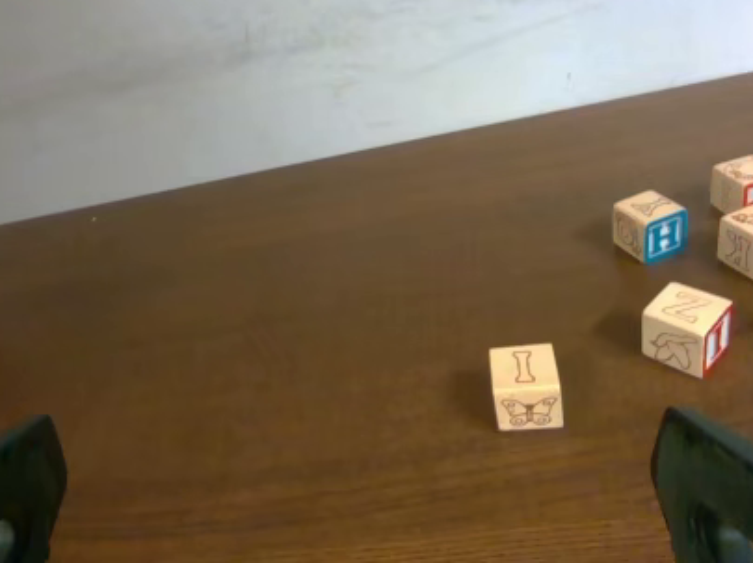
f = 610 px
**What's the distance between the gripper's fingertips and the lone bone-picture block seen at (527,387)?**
0.197 m

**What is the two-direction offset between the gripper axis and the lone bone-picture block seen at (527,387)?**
right: 0.075 m, then down: 0.112 m

